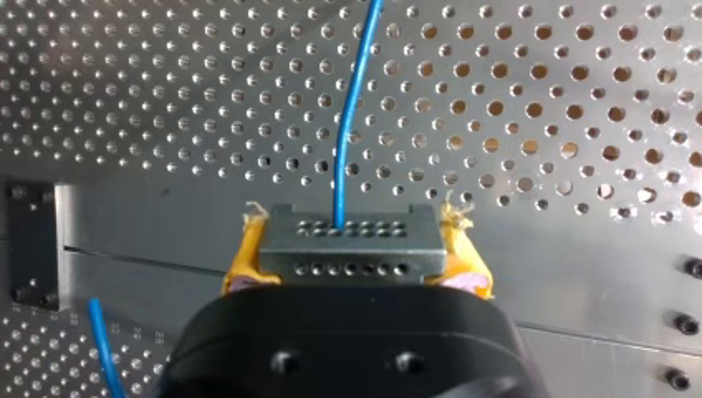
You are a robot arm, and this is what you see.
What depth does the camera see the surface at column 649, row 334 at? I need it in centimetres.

The camera is 26.5 centimetres from the surface at column 649, row 334.

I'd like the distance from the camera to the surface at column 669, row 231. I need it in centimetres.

25.6 centimetres from the camera.

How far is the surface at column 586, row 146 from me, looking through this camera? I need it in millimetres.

The camera is 262 millimetres from the surface at column 586, row 146.

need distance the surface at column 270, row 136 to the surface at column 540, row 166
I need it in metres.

About 0.163 metres, straight-line.

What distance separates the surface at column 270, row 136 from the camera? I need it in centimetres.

31.7 centimetres.

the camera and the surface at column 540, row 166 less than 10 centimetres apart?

no

